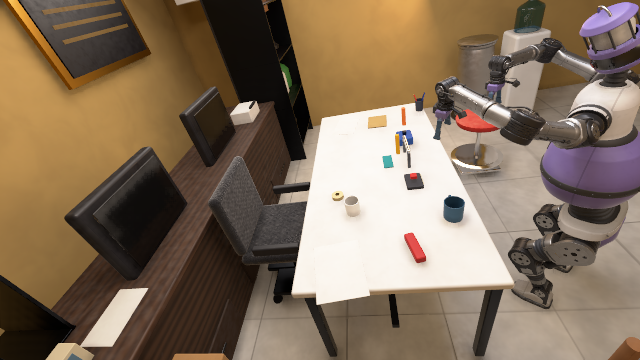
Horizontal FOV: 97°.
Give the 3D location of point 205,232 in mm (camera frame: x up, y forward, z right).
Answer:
(-301, 1628, -657)

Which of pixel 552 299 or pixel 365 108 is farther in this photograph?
pixel 365 108

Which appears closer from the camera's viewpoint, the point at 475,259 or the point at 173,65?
the point at 475,259

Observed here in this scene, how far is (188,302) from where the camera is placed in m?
1.450

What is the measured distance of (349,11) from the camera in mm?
3355

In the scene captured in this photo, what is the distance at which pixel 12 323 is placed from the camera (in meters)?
1.247

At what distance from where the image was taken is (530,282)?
1.708 m

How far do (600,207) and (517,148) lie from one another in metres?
1.878

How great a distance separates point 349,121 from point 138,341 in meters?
1.997

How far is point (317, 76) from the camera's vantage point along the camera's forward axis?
3.841 m

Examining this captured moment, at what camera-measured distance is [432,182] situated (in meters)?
1.599

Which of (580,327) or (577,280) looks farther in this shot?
(577,280)

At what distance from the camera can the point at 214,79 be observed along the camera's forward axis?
3.980m

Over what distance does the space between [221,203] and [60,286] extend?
1505 millimetres

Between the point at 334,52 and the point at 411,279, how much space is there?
10.570 ft

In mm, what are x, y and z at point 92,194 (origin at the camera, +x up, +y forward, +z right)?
(-65, 1268, -1018)

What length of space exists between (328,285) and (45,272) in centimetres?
202.5

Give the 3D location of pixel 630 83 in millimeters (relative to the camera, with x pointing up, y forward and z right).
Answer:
(363, 1066, 1168)

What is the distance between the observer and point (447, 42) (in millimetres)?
3469

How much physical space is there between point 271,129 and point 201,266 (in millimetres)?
1752

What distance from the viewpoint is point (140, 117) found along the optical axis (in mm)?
2879

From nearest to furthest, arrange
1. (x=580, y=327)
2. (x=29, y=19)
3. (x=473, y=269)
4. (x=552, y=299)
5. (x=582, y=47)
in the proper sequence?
1. (x=473, y=269)
2. (x=580, y=327)
3. (x=552, y=299)
4. (x=29, y=19)
5. (x=582, y=47)

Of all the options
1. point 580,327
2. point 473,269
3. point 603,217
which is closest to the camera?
point 473,269
